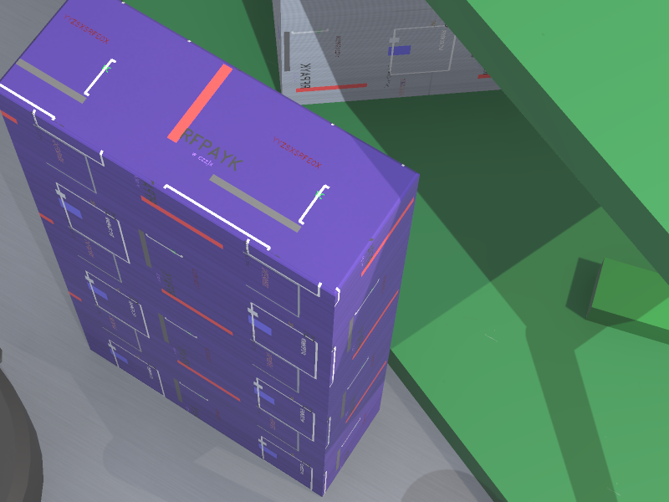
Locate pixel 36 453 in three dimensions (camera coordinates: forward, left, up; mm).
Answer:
(504, 98, -66)

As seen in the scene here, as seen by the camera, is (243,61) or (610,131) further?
(243,61)

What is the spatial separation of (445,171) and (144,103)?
0.676ft

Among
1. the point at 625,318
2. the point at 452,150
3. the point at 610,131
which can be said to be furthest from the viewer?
the point at 452,150

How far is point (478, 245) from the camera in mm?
538

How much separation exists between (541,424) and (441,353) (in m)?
0.04

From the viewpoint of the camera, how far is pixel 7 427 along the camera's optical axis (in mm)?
489

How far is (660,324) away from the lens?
1.690 ft

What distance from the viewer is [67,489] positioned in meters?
0.52

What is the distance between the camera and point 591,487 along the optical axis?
0.51 m

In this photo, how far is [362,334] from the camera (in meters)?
0.41

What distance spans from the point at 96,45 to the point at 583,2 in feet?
0.40

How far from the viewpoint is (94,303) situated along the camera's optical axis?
1.568ft

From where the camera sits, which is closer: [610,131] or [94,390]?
[610,131]

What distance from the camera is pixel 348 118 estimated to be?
0.56 metres

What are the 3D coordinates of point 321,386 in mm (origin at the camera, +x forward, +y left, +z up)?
(409, 3, -36)

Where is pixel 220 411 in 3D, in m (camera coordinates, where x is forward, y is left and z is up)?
(0.500, 0.037, -0.052)

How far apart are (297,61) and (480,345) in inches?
4.57

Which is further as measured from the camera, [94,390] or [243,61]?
[243,61]

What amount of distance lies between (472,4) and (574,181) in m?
0.24

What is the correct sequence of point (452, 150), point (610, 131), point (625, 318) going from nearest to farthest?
point (610, 131)
point (625, 318)
point (452, 150)

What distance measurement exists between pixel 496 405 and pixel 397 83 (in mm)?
121

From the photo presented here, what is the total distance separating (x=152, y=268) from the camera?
0.41 m
